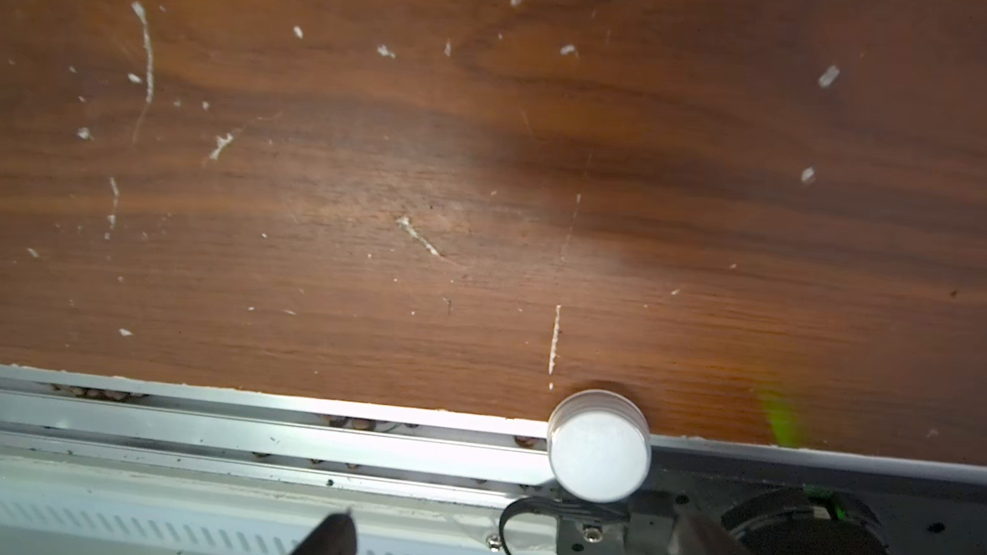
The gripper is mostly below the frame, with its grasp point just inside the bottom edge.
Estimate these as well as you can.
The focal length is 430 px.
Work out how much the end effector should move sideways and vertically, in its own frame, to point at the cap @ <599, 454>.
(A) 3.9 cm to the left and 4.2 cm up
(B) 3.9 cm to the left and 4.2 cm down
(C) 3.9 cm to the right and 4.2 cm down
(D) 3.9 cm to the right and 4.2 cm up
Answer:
C
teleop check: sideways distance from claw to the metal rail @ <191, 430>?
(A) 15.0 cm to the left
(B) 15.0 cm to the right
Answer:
A
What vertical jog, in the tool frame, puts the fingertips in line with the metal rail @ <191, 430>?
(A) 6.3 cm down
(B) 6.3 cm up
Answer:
A
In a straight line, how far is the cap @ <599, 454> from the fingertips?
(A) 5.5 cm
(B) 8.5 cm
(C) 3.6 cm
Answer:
B
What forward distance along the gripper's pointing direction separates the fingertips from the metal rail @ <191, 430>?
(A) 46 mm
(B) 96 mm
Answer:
B
